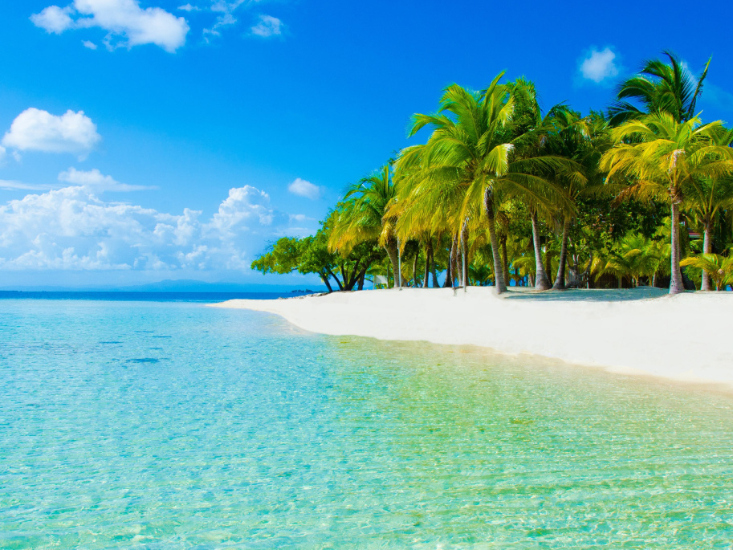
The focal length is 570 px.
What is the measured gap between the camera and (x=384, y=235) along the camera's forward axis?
2747cm

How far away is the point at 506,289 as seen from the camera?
72.6 ft

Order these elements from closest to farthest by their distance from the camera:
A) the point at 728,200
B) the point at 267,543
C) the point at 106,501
1. the point at 267,543
2. the point at 106,501
3. the point at 728,200

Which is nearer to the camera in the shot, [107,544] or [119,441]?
[107,544]

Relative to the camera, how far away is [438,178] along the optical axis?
1972 centimetres

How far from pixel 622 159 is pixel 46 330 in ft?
71.1

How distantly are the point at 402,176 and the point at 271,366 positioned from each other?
17.9 meters

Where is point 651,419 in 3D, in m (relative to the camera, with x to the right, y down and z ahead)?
(3.27, 1.65, 6.32)

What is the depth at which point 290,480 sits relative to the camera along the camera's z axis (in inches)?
185

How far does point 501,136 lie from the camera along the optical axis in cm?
1949

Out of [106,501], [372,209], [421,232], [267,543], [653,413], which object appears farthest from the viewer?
[372,209]

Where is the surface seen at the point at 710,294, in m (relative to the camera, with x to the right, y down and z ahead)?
(9.64, 0.54, 15.34)

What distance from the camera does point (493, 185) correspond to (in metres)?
18.5

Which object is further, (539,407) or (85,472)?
(539,407)

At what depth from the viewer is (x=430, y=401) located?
303 inches

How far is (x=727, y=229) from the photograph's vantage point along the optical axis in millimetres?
26683

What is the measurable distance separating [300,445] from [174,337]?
14848mm

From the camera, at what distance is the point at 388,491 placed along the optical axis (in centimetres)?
437

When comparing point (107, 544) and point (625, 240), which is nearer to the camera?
point (107, 544)

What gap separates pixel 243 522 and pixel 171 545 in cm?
49

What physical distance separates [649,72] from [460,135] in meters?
8.11

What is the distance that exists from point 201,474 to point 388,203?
28.0m

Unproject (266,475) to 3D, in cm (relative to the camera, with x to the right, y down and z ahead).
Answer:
(-83, 169, 484)
